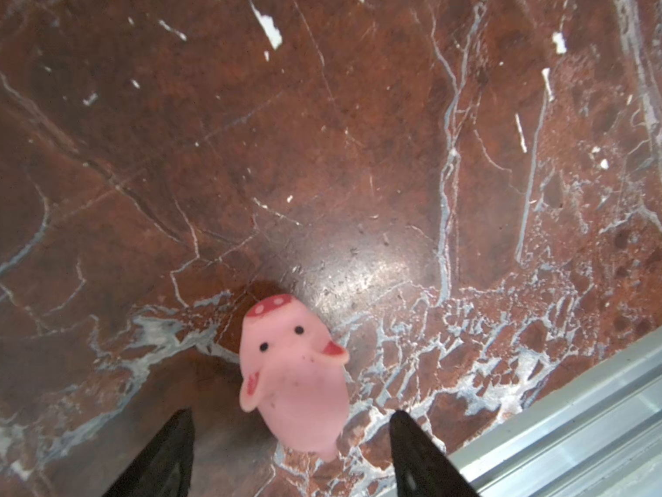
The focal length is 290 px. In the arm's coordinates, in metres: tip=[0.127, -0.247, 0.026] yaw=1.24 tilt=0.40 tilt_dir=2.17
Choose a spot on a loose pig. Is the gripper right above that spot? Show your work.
Loose pig: at (292, 377)
Where the gripper would land: (292, 431)
Error right in the image: about -0.001 m
Error up in the image: about 0.021 m
Image right, in the arm's axes = (cos(yaw), sin(yaw)) = (cos(1.24), sin(1.24)) = (0.325, 0.946)
Image up, in the arm's axes = (-sin(yaw), cos(yaw)) = (-0.946, 0.325)
Move = error right * image right + error up * image up = -0.001 * (0.325, 0.946) + 0.021 * (-0.946, 0.325) = (-0.020, 0.006) m
New position = tip + move = (0.127, -0.247) + (-0.020, 0.006) = (0.107, -0.241) m
Length of the move = sqrt((-0.020)^2 + 0.006^2) = 0.021 m
Lined up (within 0.02 m)? 0.021 >= 0.02, so no
